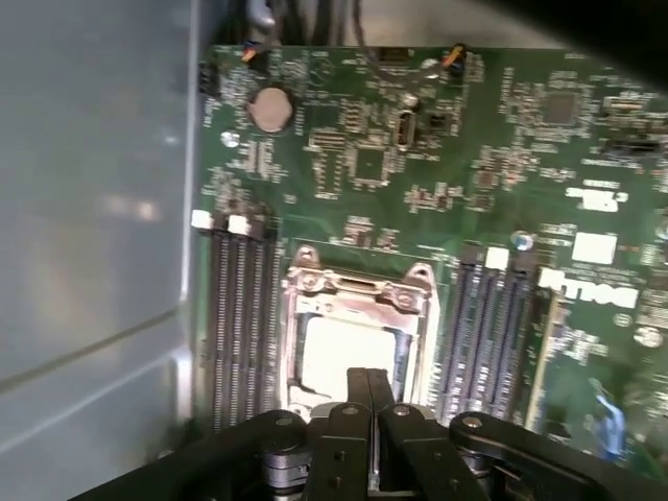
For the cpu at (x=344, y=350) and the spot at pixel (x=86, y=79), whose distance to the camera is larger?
cpu at (x=344, y=350)

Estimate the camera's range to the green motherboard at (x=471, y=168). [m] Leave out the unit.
0.174

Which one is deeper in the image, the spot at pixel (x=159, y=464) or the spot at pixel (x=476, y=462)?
spot at pixel (x=476, y=462)

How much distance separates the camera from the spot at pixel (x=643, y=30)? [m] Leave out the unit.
0.150

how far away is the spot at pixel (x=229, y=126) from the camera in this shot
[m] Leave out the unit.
0.204

